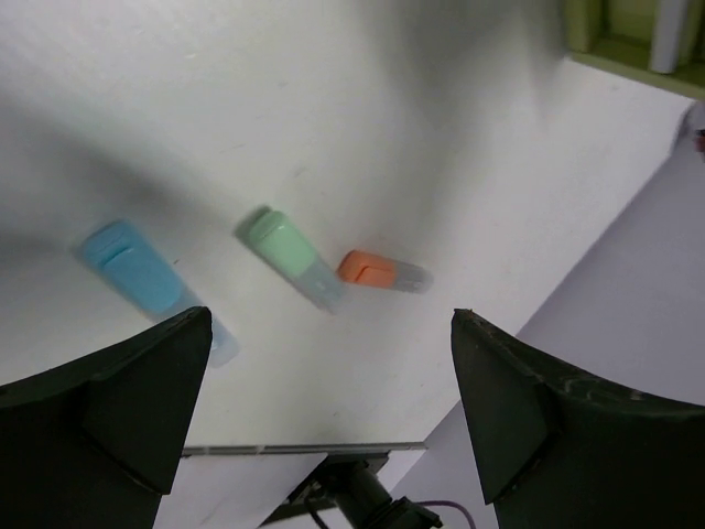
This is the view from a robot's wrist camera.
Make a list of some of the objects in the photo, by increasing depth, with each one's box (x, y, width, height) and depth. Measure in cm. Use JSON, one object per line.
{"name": "orange capped tube", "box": [337, 250, 96, 43], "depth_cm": 29.9}
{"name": "green box", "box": [564, 0, 141, 99], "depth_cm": 30.6}

